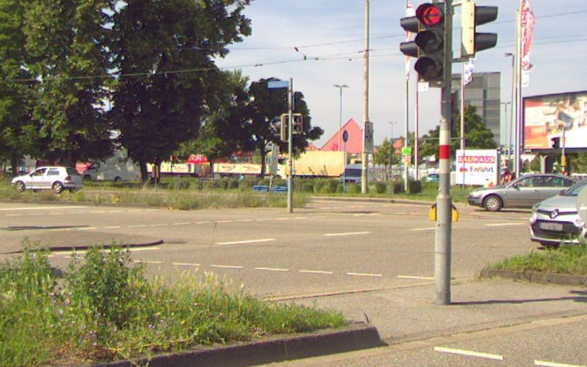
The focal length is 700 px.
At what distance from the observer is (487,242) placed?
13878mm

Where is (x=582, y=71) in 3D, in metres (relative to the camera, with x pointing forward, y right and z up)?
(9.57, 3.55, 1.37)

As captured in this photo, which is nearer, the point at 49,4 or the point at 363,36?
the point at 363,36

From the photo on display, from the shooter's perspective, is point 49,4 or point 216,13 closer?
point 49,4

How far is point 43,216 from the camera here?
60.4 ft

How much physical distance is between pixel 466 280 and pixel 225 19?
150 ft

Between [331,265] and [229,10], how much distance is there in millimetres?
44600

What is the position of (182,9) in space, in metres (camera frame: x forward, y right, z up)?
(49.23, -7.96, 12.05)

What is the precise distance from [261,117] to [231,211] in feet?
114

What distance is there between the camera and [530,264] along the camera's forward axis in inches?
386

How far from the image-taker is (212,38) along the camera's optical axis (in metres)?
50.9

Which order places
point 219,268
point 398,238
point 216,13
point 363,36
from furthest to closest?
1. point 216,13
2. point 363,36
3. point 398,238
4. point 219,268

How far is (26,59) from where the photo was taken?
4490 centimetres

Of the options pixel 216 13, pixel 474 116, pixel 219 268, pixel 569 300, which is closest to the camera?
pixel 569 300

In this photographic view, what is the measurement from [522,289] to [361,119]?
29.5 m

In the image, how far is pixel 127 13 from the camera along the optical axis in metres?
51.0

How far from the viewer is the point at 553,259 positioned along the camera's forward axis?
9.77 m

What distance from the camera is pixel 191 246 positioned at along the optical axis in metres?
12.9

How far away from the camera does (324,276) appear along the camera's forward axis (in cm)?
945

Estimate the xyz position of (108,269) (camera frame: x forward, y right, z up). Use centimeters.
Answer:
(936, -255, -115)

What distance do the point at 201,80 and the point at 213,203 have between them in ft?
108

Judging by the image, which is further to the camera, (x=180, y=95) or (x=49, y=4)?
(x=180, y=95)

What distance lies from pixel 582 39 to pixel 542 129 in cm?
2993
